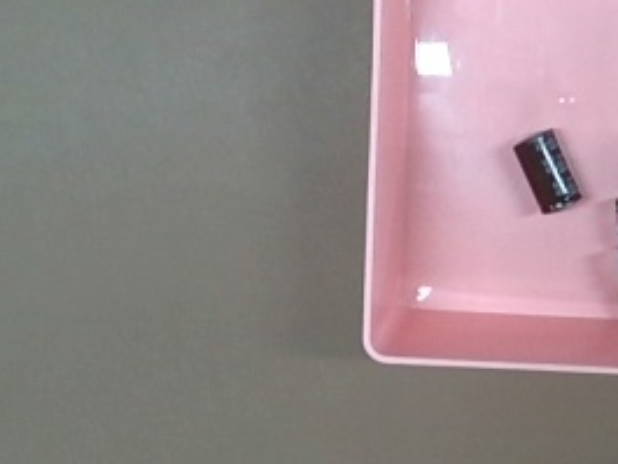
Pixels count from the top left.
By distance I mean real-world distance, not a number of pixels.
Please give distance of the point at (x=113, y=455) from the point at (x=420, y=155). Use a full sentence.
Measured point to point, the point at (x=113, y=455) and the point at (x=420, y=155) are 32.2 cm apart.

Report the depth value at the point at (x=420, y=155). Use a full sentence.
The distance between the camera and the point at (x=420, y=155) comes out to 62.2 cm.

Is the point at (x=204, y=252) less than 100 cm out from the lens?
yes

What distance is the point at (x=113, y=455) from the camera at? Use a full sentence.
The point at (x=113, y=455) lies at roughly 70.0 cm from the camera.

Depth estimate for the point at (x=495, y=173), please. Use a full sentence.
The camera sees the point at (x=495, y=173) at a depth of 61.3 cm.

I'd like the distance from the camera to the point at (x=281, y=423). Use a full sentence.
The camera is separated from the point at (x=281, y=423) by 67.1 cm.

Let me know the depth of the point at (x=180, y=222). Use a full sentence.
Along the camera's viewing axis, the point at (x=180, y=222) is 66.4 cm out.

